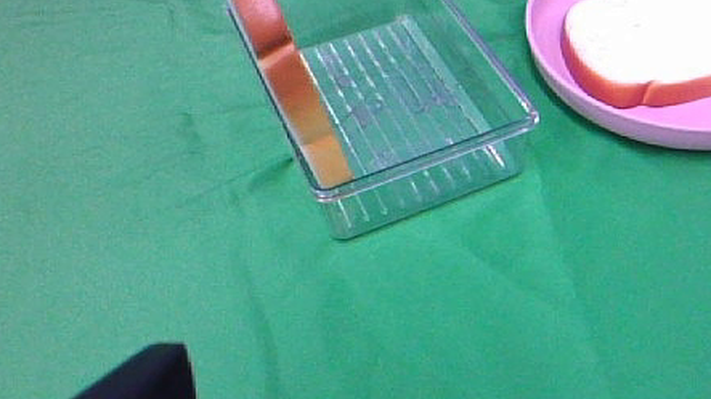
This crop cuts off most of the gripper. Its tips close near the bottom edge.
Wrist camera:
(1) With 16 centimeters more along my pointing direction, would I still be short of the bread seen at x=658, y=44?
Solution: yep
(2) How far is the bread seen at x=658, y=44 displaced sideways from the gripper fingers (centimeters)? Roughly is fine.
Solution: right 14 centimeters
